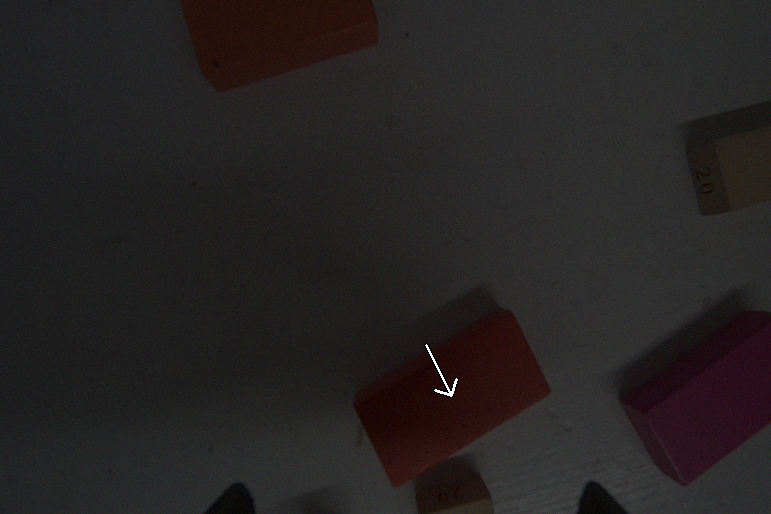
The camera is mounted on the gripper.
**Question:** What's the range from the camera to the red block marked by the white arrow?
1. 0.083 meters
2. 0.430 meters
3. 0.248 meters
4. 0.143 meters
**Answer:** 4. 0.143 meters

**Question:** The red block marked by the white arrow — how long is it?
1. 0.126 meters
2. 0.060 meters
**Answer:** 2. 0.060 meters

